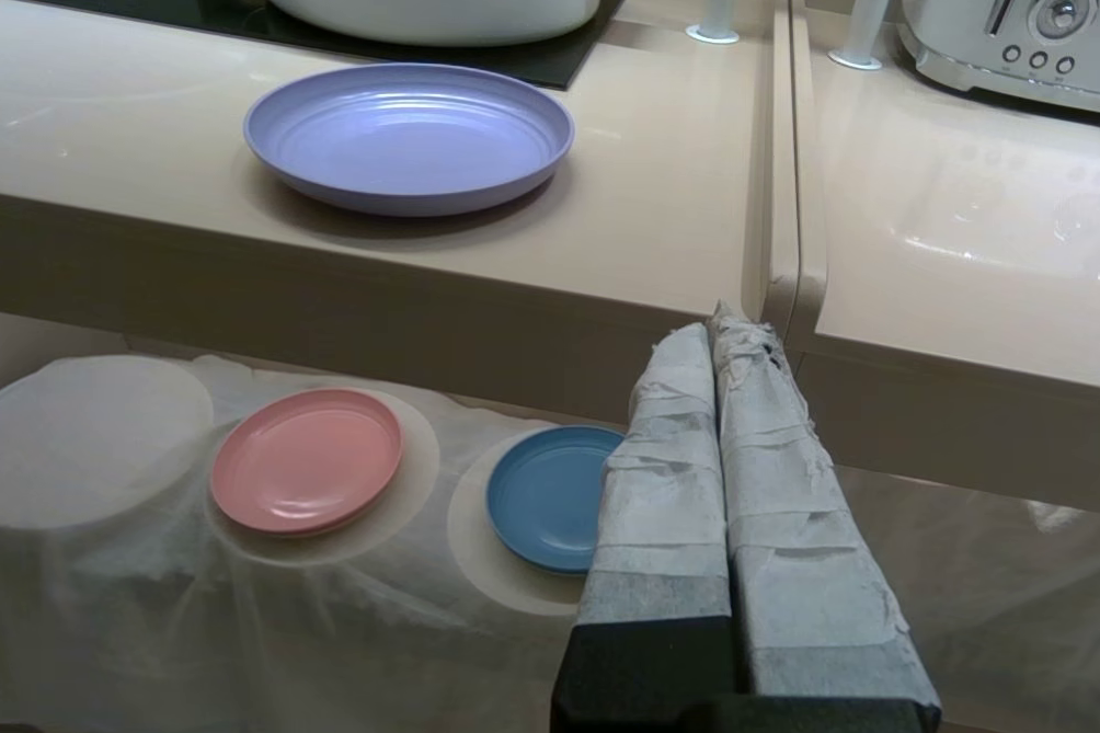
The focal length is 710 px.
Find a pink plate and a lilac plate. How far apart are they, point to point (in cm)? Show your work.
Pink plate: pixel (306, 458), depth ≈ 79.0 cm
Lilac plate: pixel (408, 134), depth ≈ 49.1 cm
Gap in the image plane ≈ 33.7 cm
Depth gap = 79.0 - 49.1 = 29.9 cm
Straight-line distance = √(gap in the image plane² + depth gap²) = √(33.7² + 29.9²) = 45.1 cm
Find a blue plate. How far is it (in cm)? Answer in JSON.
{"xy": [548, 496], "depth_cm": 79.0}
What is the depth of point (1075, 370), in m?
0.378
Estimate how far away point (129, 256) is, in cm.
40.1
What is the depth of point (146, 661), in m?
0.756
